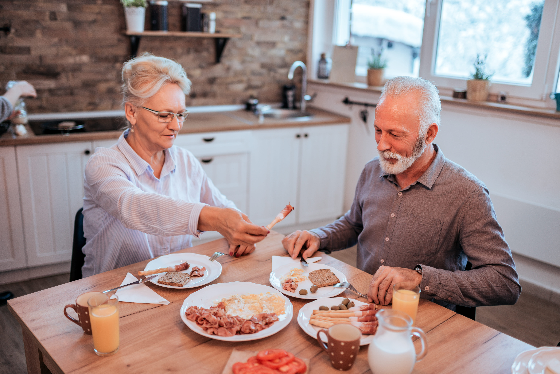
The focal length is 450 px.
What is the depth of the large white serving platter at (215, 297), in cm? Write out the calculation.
Edges: (179, 311), (292, 311)
Real size ~ 32.6 cm
Size in the image = 292 - 179 = 113 px
Depth = focal length * real size / size in the image = 450 * 32.6 / 113 = 129.8 cm
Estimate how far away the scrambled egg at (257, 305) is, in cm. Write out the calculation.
Edges: (225, 308), (284, 304)
Real size ~ 17.0 cm
Size in the image = sqrt((284 - 225)**2 + (308 - 304)**2) = 59 px
Depth = focal length * real size / size in the image = 450 * 17.0 / 59 = 129.7 cm
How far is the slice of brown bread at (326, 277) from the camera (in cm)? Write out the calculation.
Edges: (308, 276), (340, 281)
Real size ~ 10.4 cm
Size in the image = sqrt((340 - 308)**2 + (281 - 276)**2) = 32 px
Depth = focal length * real size / size in the image = 450 * 10.4 / 32 = 146.2 cm
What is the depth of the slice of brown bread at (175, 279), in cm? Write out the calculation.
Edges: (160, 277), (188, 281)
Real size ~ 8.7 cm
Size in the image = sqrt((188 - 160)**2 + (281 - 277)**2) = 28 px
Depth = focal length * real size / size in the image = 450 * 8.7 / 28 = 139.8 cm
